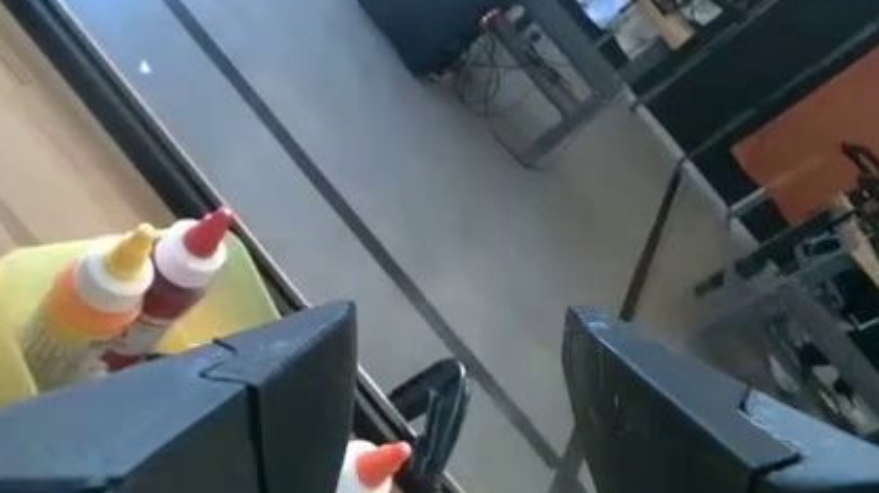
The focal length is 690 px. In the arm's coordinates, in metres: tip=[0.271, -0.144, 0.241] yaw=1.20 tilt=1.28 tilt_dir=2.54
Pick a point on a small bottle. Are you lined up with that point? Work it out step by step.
Small bottle: pixel (93, 298)
Where the gripper would land if it went straight down: below the image
Error right in the image ≈ -0.036 m
Error up in the image ≈ 0.105 m
Image right, in the arm's axes = (cos(yaw), sin(yaw)) = (cos(1.20), sin(1.20)) = (0.362, 0.932)
Image up, in the arm's axes = (-sin(yaw), cos(yaw)) = (-0.932, 0.362)
Move = error right * image right + error up * image up = -0.036 * (0.362, 0.932) + 0.105 * (-0.932, 0.362) = (-0.111, 0.004) m
New position = tip + move = (0.271, -0.144) + (-0.111, 0.004) = (0.160, -0.140) m
Length of the move = sqrt((-0.111)^2 + 0.004^2) = 0.111 m
Lined up (within 0.02 m)? 0.111 >= 0.02, so no
